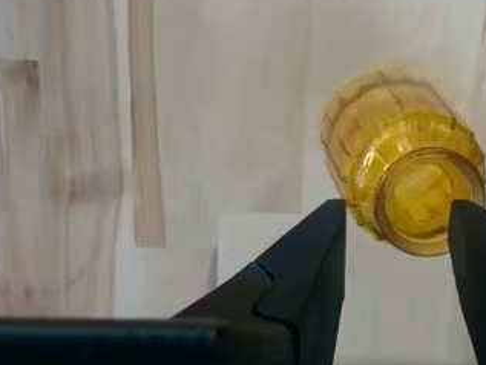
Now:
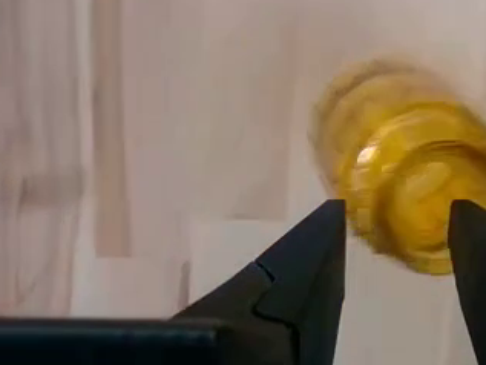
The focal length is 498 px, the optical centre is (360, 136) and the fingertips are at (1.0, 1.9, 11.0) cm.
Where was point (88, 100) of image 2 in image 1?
[126, 109]
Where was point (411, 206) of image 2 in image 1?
[408, 200]
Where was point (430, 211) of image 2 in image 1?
[424, 204]
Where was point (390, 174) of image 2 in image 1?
[389, 174]
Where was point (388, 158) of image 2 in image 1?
[387, 161]
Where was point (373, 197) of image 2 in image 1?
[374, 193]
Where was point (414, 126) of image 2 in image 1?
[408, 133]
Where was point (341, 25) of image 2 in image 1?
[346, 40]
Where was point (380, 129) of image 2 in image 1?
[380, 136]
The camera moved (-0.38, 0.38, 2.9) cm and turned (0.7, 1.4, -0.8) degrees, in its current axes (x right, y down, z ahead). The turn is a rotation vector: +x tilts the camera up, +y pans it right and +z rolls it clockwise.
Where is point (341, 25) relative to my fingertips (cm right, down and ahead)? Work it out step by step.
In image 1: (346, 40)
Lens distortion: small
Without the rotation = (346, 40) rotated by (-0.7, -1.4, 0.8) degrees = (335, 46)
Disparity in y = 46 - 25 = 21 px
Pixels from centre = 46 - 136 = -90 px
Depth = (focal length · move down - pixels from centre · move ahead) / disparity = (498 · 0.38 - (-90) · 2.9) / 21 = (189.24 - (-261)) / 21 = 450.24 / 21 = 21.4 cm
Right of the camera = (x - centre x) · depth / focal length = (341 - 360) · 21.4 / 498 = -0.8 cm
Down from the camera = (y - centre y) · depth / focal length = (25 - 136) · 21.4 / 498 = -4.8 cm
From the fingertips = (right, down, depth) - fingertips = (-0.8, -4.8, 21.4) - (1.0, 1.9, 11.0) = (-1.8, -6.7, 10.4) cm
If I closed now, would that point be between the fingertips? no
